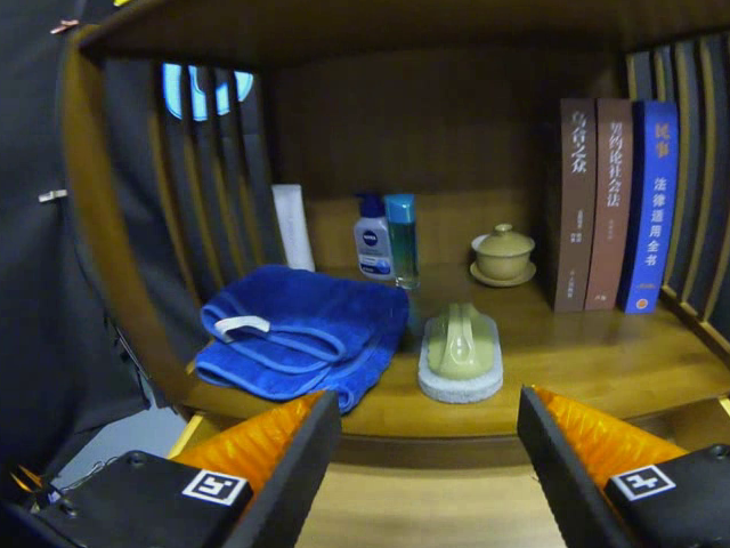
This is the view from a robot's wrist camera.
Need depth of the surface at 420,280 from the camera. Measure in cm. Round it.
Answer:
52cm
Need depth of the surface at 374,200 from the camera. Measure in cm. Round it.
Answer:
49cm
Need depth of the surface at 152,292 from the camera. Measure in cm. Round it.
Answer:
114cm
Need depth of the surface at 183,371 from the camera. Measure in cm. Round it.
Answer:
33cm
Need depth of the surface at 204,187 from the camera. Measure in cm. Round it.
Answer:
38cm
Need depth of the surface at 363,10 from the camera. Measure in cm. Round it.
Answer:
25cm
